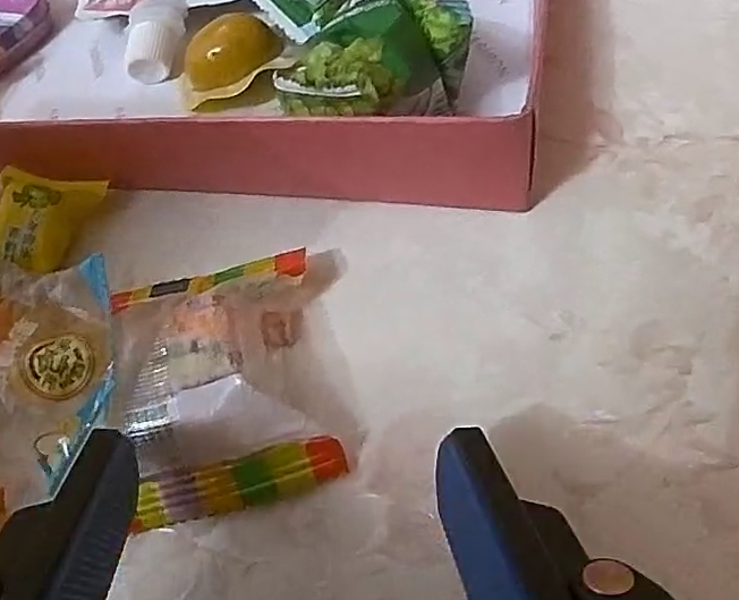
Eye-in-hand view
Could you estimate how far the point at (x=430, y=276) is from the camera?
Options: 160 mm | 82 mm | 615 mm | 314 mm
160 mm
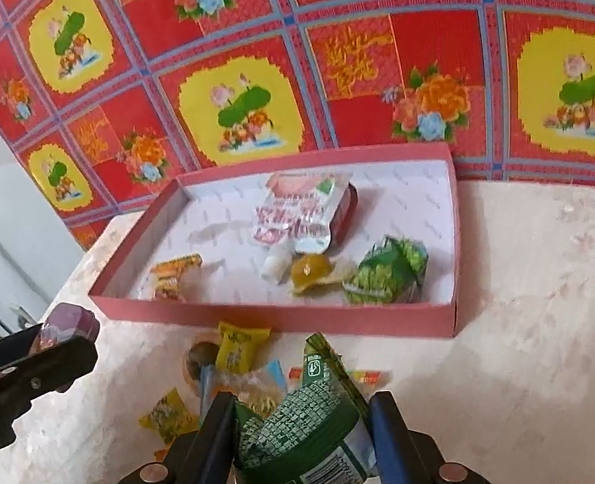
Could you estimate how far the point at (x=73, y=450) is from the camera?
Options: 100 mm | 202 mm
202 mm
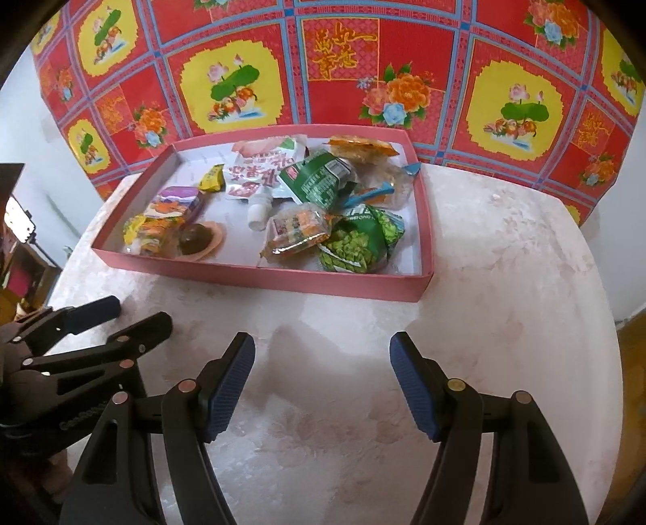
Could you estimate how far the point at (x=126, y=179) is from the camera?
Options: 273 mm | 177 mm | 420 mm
273 mm
